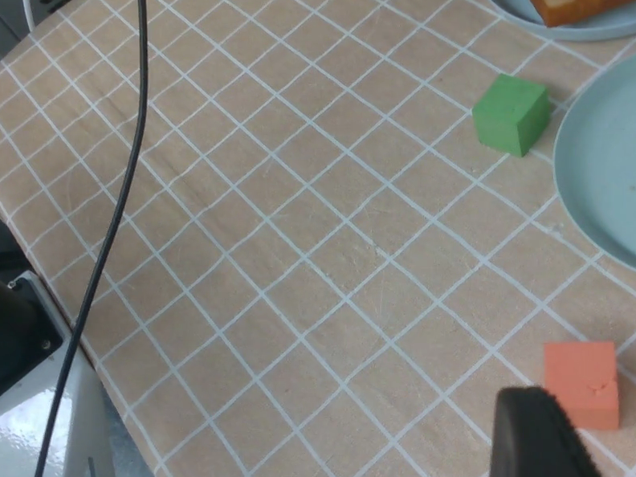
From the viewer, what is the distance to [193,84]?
0.656 metres

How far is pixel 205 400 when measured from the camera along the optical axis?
1.570 feet

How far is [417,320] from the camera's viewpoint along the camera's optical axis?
0.456 m

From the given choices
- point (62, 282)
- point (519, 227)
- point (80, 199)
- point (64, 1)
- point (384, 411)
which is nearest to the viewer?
point (384, 411)

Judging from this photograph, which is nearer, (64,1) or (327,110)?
(327,110)

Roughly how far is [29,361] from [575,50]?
0.458m

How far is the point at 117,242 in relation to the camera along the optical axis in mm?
583

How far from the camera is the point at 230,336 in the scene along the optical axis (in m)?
0.499

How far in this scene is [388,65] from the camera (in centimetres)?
58.5

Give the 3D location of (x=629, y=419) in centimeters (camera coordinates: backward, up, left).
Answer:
(-38.4, -9.6, -16.5)

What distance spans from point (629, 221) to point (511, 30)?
0.631 ft

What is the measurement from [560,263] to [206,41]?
39.8 centimetres

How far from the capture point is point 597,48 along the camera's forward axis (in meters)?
0.522

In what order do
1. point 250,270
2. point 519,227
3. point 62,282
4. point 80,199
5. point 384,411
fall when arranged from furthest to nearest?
point 80,199 > point 62,282 > point 250,270 > point 519,227 > point 384,411

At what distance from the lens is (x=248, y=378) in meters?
0.476

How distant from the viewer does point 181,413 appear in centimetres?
48.0

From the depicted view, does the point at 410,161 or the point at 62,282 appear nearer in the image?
the point at 410,161

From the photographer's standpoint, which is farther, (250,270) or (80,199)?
(80,199)

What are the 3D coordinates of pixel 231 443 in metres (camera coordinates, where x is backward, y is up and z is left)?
(-0.455, -0.130, 0.054)

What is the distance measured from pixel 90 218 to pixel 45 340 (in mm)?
114

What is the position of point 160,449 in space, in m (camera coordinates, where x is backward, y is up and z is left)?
(-0.470, -0.138, 0.103)

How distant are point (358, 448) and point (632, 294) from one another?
18.2cm

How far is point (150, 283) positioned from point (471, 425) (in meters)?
0.264
